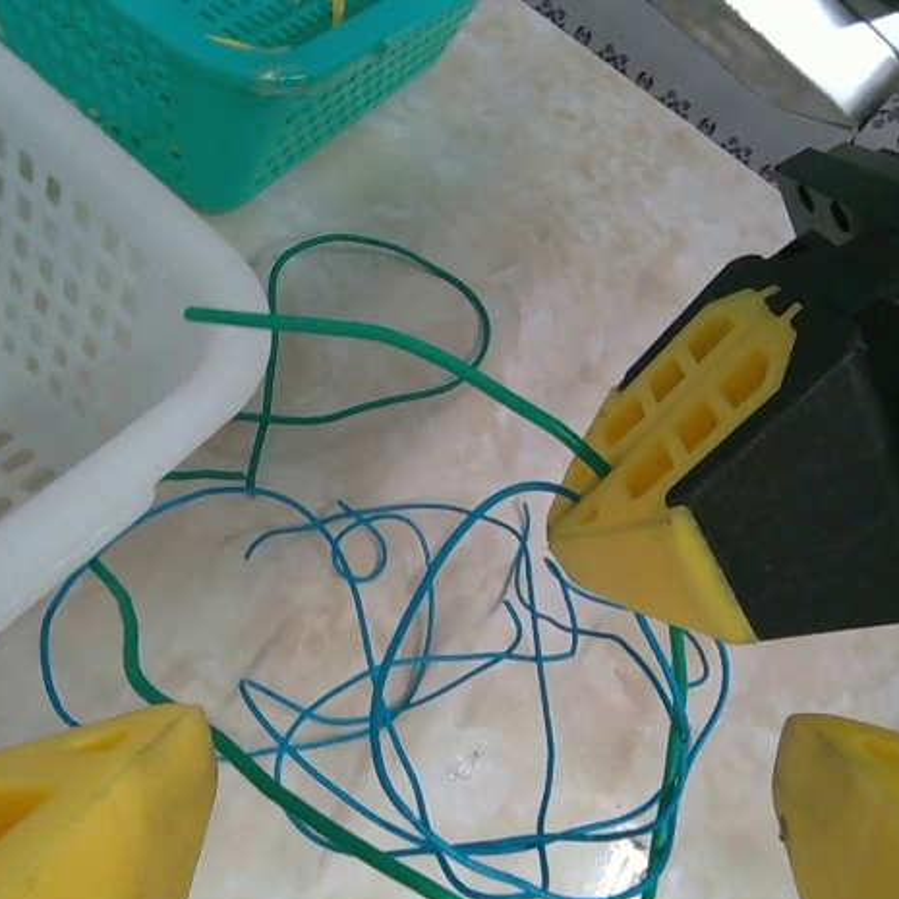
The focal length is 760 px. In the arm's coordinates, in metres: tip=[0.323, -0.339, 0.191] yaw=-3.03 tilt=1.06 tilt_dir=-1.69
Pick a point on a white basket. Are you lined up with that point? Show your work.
White basket: at (49, 377)
Going straight down, the gripper lands at: (287, 861)
Offset right in the picture ~ -0.102 m
Offset up in the picture ~ 0.134 m
Picture right, in the arm's axes = (cos(yaw), sin(yaw)) = (cos(-3.03), sin(-3.03)) = (-0.994, -0.111)
Picture up, in the arm's axes = (-sin(yaw), cos(yaw)) = (0.111, -0.994)
Move = offset right * picture right + offset up * picture up = -0.102 * (-0.994, -0.111) + 0.134 * (0.111, -0.994) = (0.116, -0.122) m
Target = tip + move = (0.323, -0.339) + (0.116, -0.122) = (0.439, -0.461) m
Length of the move = sqrt(0.116**2 + (-0.122)**2) = 0.168 m
Lined up (within 0.02 m)? 0.168 >= 0.02, so no
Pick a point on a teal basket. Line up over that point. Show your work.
Teal basket: at (221, 91)
Going straight down, the gripper lands at: (287, 861)
Offset right in the picture ~ -0.067 m
Offset up in the picture ~ 0.217 m
Picture right, in the arm's axes = (cos(yaw), sin(yaw)) = (cos(-3.03), sin(-3.03)) = (-0.994, -0.111)
Picture up, in the arm's axes = (-sin(yaw), cos(yaw)) = (0.111, -0.994)
Move = offset right * picture right + offset up * picture up = -0.067 * (-0.994, -0.111) + 0.217 * (0.111, -0.994) = (0.091, -0.208) m
Target = tip + move = (0.323, -0.339) + (0.091, -0.208) = (0.414, -0.547) m
Length of the move = sqrt(0.091**2 + (-0.208)**2) = 0.227 m
Lined up to begin with (within 0.02 m)? 0.227 >= 0.02, so no
